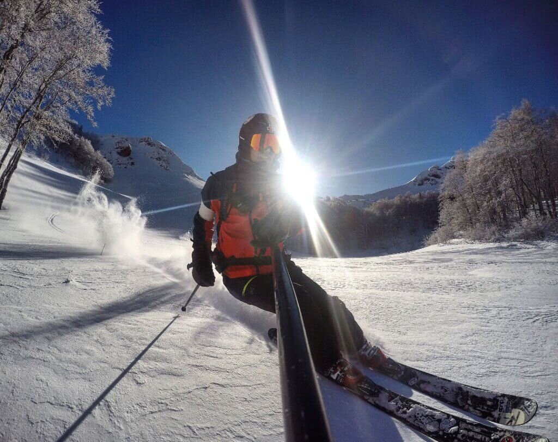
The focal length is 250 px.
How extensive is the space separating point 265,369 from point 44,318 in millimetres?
1525

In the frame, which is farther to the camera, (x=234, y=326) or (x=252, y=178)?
(x=252, y=178)

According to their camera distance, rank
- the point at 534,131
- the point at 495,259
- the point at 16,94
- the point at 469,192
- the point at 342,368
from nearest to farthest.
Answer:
1. the point at 342,368
2. the point at 495,259
3. the point at 16,94
4. the point at 534,131
5. the point at 469,192

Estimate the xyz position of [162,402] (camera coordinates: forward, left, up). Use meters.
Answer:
(1.12, 0.51, -0.80)

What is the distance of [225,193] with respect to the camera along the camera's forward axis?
2.63m

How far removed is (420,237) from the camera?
141 feet

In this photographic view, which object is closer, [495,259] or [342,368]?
[342,368]

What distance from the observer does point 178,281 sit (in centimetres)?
403

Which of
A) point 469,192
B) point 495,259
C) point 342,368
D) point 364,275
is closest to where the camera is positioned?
point 342,368

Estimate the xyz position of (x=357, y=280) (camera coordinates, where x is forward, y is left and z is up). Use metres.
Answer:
(5.10, -1.57, -1.20)

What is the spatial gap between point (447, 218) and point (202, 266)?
98.1 ft

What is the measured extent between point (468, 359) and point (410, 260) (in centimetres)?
729

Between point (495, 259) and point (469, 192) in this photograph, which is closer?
point (495, 259)

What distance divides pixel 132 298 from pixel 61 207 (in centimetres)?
2002

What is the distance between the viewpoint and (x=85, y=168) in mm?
41875

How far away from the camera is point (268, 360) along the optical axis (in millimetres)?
1688

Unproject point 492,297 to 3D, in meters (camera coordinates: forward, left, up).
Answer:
(3.29, -2.77, -0.98)

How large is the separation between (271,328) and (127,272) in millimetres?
2958

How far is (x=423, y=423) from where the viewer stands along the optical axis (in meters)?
1.24

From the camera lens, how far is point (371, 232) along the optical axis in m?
44.8

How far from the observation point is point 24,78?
385 inches

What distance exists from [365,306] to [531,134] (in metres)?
23.5

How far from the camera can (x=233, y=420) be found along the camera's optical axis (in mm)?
1096
